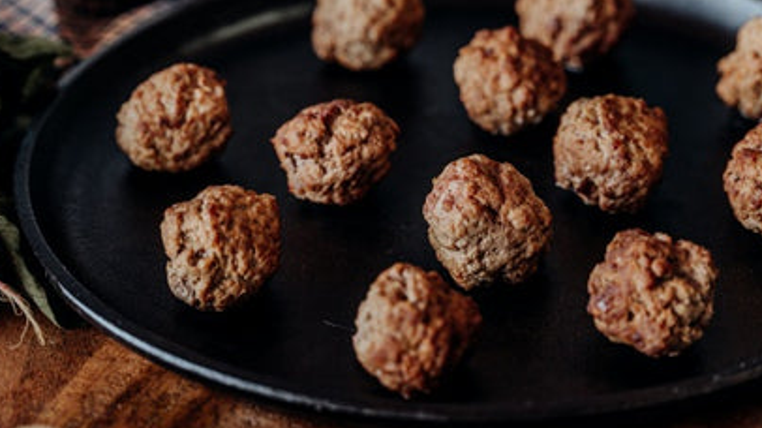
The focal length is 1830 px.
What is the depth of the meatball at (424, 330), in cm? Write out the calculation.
Endpoints: (446, 281), (371, 378)
Real span: about 3.2 cm
Span in pixels = sqrt((446 - 371)^2 + (378 - 281)^2) = 123 px
Distance from the camera = focal length * real span / span in pixels = 1830 * 3.2 / 123 = 47.6 cm
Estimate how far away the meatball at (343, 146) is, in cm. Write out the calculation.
Endpoints: (272, 146), (397, 146)
Real span: about 3.7 cm
Span in pixels = 397 - 272 = 125 px
Distance from the camera = focal length * real span / span in pixels = 1830 * 3.7 / 125 = 54.2 cm
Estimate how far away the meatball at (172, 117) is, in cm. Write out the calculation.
Endpoints: (115, 117), (230, 117)
Real span: about 3.5 cm
Span in pixels = 230 - 115 = 115 px
Distance from the camera = focal length * real span / span in pixels = 1830 * 3.5 / 115 = 55.7 cm
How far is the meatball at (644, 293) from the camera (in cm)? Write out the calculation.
Endpoints: (587, 293), (715, 293)
Real span: about 3.4 cm
Span in pixels = 715 - 587 = 128 px
Distance from the camera = focal length * real span / span in pixels = 1830 * 3.4 / 128 = 48.6 cm
